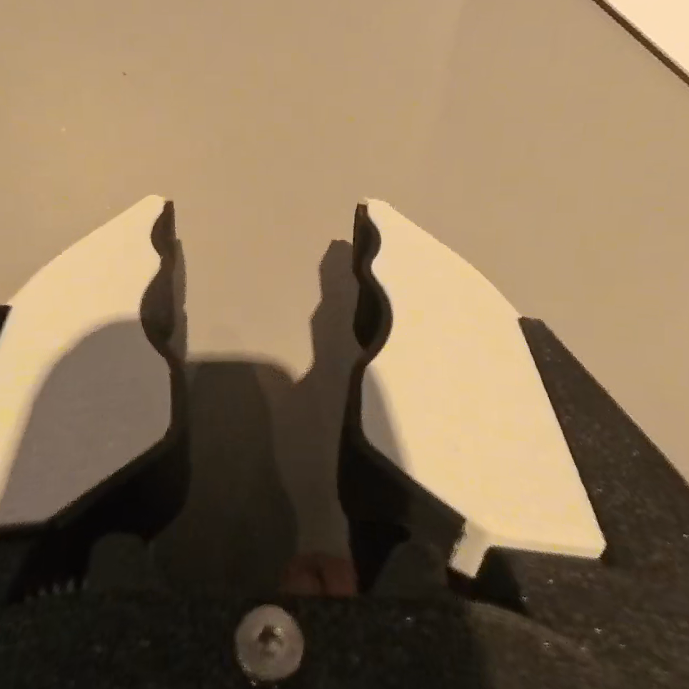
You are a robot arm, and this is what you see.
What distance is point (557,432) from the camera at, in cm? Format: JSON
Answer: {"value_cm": 7.9}
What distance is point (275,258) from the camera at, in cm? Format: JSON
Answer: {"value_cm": 17.2}
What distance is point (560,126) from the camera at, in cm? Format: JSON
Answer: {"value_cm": 19.5}
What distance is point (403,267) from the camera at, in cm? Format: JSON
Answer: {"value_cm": 10.2}
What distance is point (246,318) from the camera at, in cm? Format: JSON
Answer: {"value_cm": 16.7}
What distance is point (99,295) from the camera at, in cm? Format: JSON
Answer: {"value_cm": 8.8}
